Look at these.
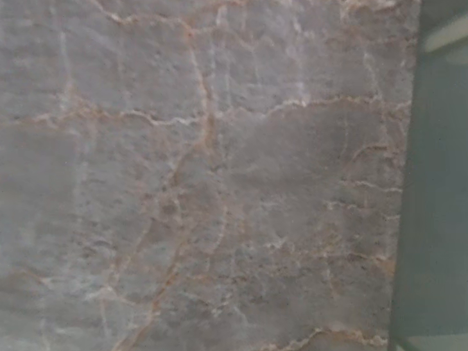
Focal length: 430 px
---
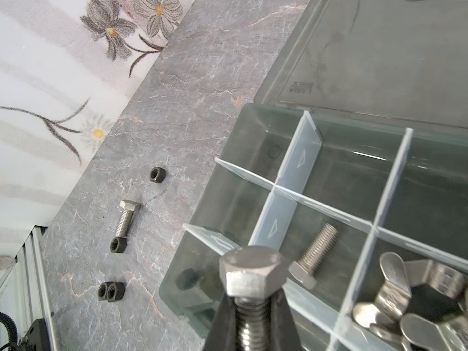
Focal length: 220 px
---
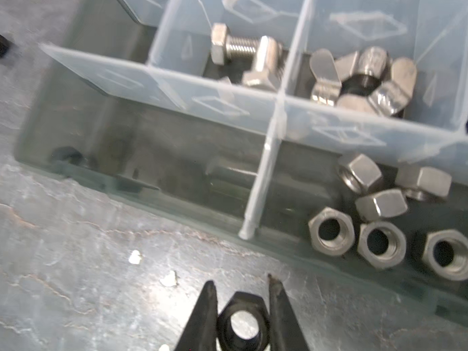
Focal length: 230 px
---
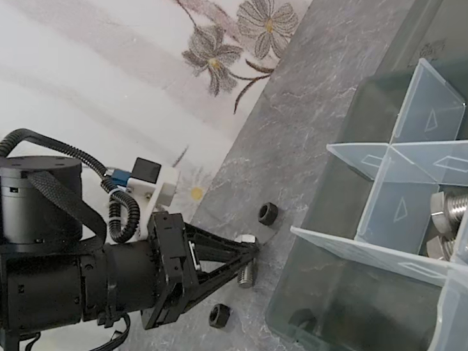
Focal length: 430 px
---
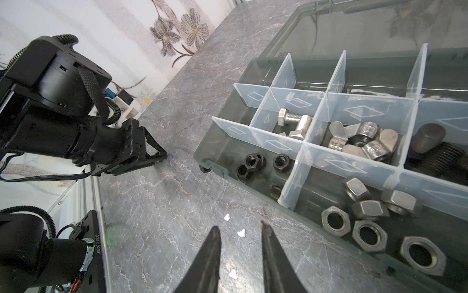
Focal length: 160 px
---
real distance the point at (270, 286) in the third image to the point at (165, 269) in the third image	0.093 m
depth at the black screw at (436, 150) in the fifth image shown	0.141 m
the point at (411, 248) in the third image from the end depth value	0.129 m
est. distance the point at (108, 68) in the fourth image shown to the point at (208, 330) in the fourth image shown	0.385 m
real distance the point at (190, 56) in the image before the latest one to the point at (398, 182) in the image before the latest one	0.497 m
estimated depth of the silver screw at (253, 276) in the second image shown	0.072 m
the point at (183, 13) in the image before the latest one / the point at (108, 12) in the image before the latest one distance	0.103 m
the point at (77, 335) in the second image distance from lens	0.344 m
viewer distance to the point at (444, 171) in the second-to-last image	0.253 m
